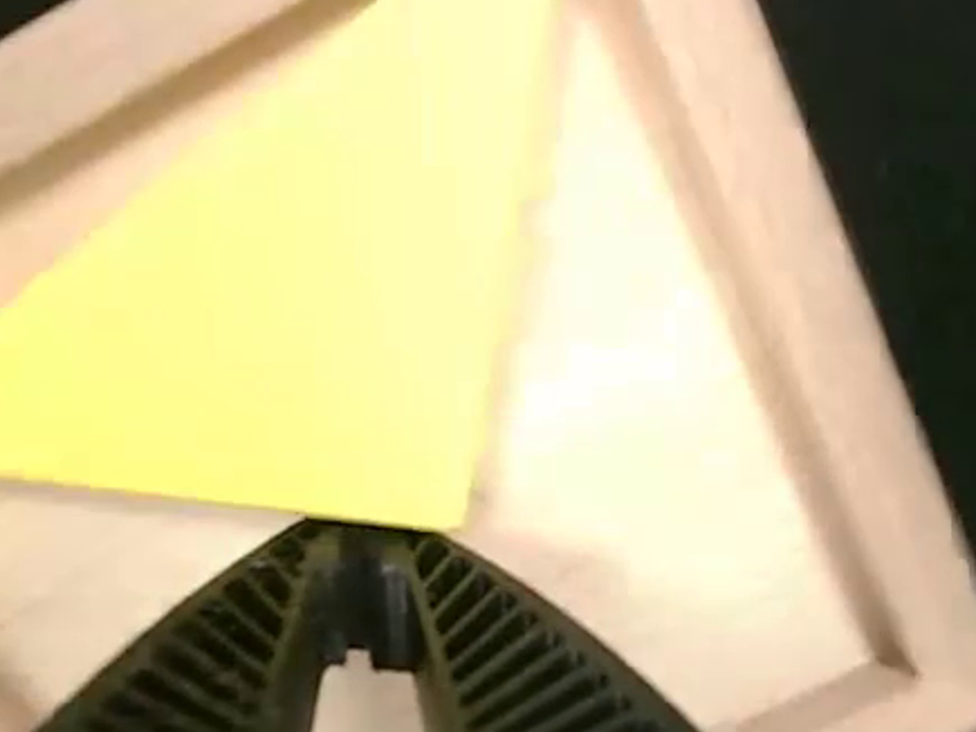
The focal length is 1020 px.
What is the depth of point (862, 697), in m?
0.136
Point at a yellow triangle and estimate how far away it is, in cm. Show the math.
Position in the image: (272, 335)
Edges: (188, 155), (465, 499)
Apparent size = √((465 - 188)² + (499 - 155)²) = 442 px
Actual size ≈ 5.1 cm
Depth = focal length × actual size / apparent size = 1020 × 5.1 / 442 = 11.8 cm
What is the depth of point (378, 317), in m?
0.118
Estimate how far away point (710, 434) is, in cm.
12.4
